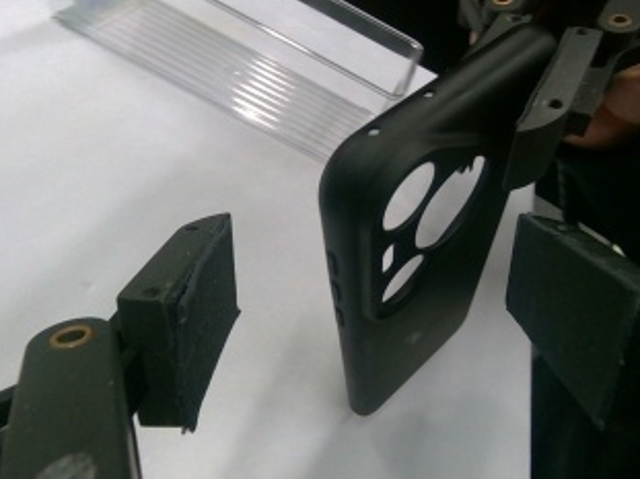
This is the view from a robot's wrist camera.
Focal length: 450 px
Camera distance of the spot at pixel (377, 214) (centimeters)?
~9.5 cm
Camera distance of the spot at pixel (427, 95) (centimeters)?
~10.5 cm
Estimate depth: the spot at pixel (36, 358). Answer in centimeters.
~6.5 cm
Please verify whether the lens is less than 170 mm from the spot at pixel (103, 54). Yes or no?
No
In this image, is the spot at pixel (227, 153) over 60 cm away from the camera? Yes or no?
No
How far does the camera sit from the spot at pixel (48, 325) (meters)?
~0.201 m
